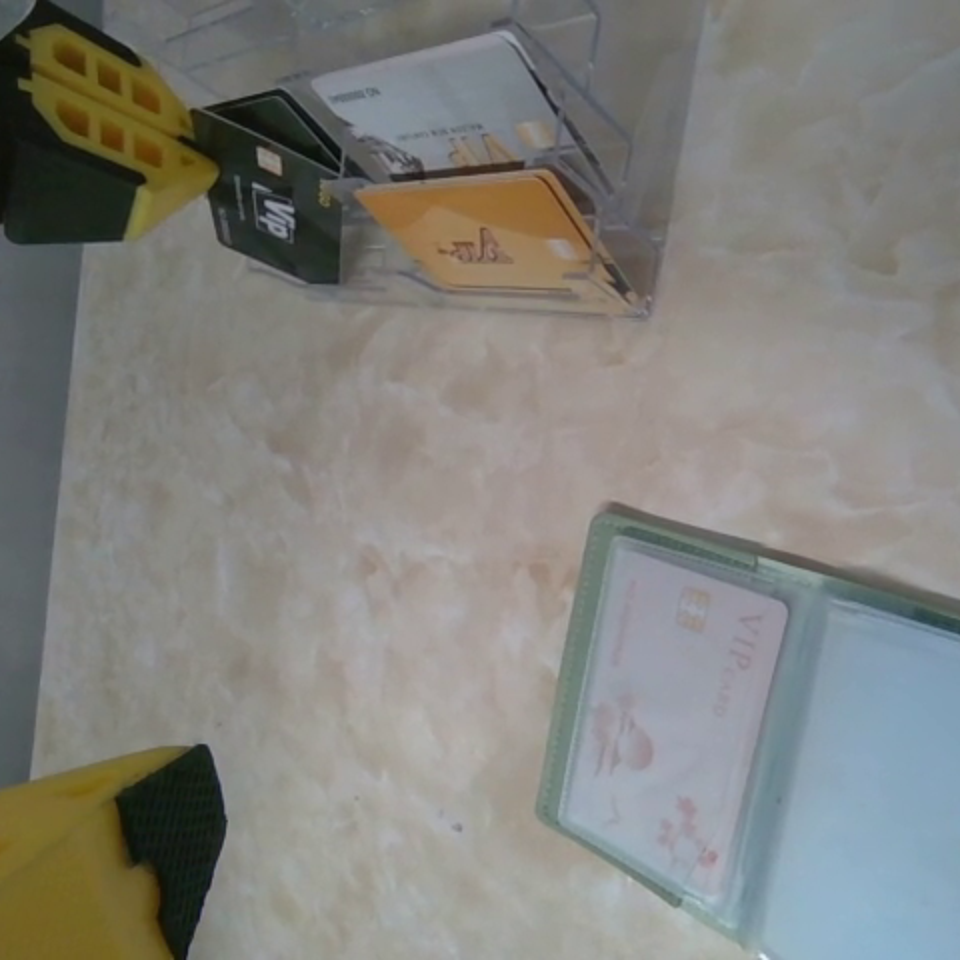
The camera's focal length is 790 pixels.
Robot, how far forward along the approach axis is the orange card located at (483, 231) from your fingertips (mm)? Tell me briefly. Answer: Roughly 183 mm.
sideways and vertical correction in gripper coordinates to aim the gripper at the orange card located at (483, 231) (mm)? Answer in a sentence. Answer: It's 35 mm left and 39 mm up.
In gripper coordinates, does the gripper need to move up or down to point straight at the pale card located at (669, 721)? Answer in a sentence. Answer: Move down.
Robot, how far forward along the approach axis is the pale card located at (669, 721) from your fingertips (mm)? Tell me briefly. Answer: Roughly 106 mm.
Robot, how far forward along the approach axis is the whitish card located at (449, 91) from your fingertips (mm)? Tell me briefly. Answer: Roughly 169 mm.
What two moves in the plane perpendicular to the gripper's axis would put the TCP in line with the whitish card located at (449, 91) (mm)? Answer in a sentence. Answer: Go 40 mm left and 77 mm up.
